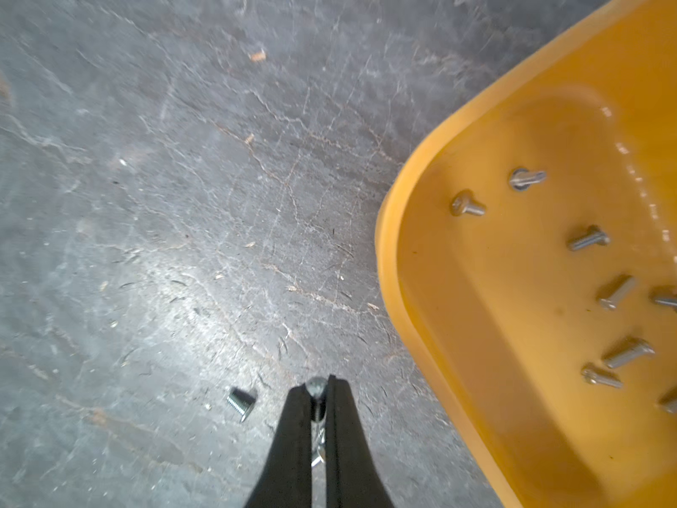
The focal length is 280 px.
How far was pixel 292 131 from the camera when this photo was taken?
0.150 m

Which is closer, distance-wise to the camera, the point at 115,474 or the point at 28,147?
the point at 28,147

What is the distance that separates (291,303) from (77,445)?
156 mm

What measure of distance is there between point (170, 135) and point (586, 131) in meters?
0.221

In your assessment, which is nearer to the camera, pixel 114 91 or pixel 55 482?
pixel 114 91

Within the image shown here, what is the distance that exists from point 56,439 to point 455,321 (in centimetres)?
24.9

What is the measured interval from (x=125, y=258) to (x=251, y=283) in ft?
0.236

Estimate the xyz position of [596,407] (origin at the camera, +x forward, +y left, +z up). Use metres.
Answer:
(0.187, -0.155, -0.086)

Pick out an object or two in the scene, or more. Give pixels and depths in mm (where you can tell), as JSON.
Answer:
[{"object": "loose screw", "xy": [243, 401], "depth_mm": 168}, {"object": "desktop", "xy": [93, 220], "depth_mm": 147}, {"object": "yellow storage box", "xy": [400, 272]}, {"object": "pinched screw", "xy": [315, 389], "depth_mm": 94}]

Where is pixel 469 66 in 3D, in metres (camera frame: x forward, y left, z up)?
(0.153, -0.068, 0.092)

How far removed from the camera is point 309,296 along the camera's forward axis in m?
0.163

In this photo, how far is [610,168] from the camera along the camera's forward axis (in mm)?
163

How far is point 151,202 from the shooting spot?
0.148 m

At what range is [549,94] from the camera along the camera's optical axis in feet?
0.506

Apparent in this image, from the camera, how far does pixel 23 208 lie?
0.143 meters

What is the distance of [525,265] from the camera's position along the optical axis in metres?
0.169

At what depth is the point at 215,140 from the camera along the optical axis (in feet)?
0.482
